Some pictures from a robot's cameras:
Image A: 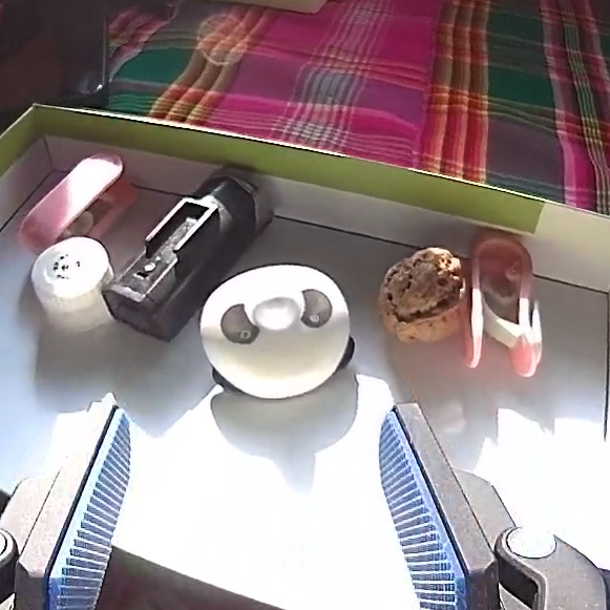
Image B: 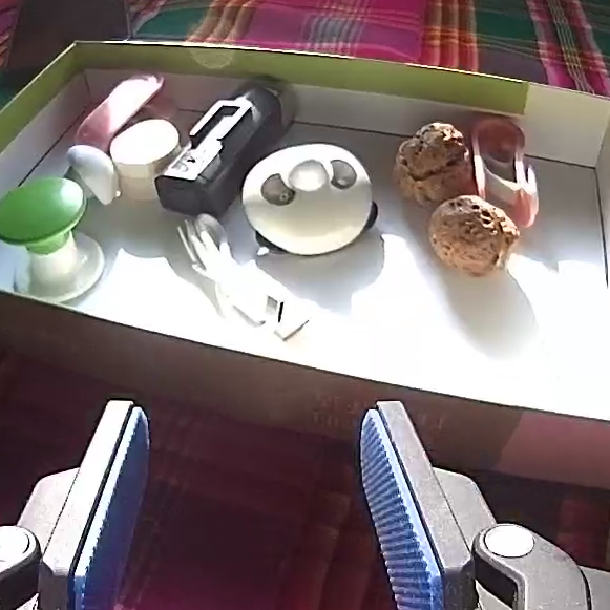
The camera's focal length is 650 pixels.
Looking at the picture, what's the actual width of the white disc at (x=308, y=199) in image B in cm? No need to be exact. 5 cm or so.
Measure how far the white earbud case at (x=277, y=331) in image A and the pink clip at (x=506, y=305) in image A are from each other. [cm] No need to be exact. Around 7 cm.
